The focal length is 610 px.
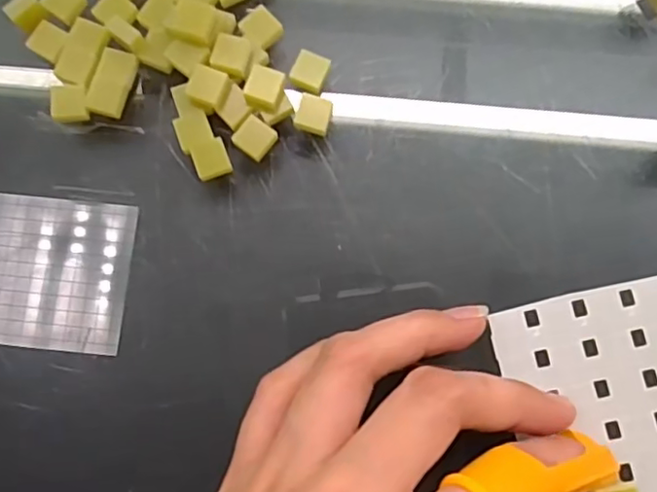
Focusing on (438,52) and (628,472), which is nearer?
(628,472)

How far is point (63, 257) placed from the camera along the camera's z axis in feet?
7.905

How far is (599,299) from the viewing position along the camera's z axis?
0.605ft

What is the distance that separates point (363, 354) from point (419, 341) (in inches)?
0.69

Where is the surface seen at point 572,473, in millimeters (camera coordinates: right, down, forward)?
(59, 55, 152)

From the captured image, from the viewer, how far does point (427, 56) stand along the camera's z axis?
100.2 cm

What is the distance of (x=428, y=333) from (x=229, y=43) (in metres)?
0.106

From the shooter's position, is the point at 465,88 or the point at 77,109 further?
the point at 465,88

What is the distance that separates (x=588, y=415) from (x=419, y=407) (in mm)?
65

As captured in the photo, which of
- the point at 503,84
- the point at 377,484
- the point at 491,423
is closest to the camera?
the point at 377,484

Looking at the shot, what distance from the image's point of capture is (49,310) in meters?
2.394

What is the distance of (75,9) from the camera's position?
194mm

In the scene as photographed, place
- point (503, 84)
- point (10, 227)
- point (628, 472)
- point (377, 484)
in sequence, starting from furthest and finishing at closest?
point (10, 227) > point (503, 84) > point (628, 472) > point (377, 484)

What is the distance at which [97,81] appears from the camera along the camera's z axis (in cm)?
18.9

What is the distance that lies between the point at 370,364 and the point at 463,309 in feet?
0.115

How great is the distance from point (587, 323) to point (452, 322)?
4.4cm

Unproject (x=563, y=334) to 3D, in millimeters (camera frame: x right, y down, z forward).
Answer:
(69, 26, 183)

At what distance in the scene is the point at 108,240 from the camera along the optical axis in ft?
7.907

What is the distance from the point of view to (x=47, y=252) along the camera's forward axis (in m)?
2.369

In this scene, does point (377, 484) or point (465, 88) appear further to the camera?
point (465, 88)

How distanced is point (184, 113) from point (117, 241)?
2401 millimetres

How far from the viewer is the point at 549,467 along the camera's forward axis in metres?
0.148

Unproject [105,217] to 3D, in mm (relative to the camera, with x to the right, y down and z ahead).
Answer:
(-874, -113, 2378)
